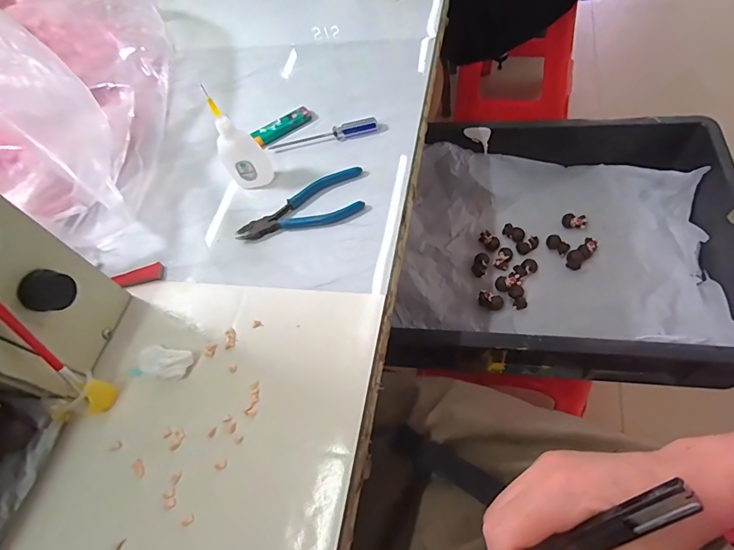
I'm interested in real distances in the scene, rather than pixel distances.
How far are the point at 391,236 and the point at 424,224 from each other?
383 mm

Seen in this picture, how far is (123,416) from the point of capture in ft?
1.214

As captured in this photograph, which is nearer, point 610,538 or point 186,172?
point 610,538

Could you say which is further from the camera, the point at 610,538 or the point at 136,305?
the point at 136,305

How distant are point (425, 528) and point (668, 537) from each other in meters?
0.210

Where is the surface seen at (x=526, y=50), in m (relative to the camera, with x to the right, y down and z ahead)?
(0.546, -0.764, 1.413)

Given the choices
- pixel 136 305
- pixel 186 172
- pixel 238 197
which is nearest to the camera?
pixel 136 305

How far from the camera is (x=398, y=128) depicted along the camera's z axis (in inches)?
19.40

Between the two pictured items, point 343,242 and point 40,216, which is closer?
point 343,242

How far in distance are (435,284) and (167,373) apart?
0.450m

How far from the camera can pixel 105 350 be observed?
409 millimetres

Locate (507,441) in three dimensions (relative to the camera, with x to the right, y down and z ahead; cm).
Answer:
(13.4, 15.8, 39.5)

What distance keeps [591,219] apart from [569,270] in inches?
4.09

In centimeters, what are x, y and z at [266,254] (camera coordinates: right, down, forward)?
(-9.6, -2.0, 42.9)

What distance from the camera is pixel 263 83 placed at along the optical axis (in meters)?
0.592

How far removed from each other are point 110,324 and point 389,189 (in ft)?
0.950

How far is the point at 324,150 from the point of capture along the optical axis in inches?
19.39

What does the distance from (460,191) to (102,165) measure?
539 millimetres

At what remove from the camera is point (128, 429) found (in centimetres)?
36.4

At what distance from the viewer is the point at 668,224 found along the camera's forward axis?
653 mm

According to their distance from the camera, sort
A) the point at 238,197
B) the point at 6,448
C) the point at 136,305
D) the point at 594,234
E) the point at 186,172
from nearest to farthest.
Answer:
the point at 6,448 → the point at 136,305 → the point at 238,197 → the point at 186,172 → the point at 594,234

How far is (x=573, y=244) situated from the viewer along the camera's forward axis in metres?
0.709

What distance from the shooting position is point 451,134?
2.444 ft
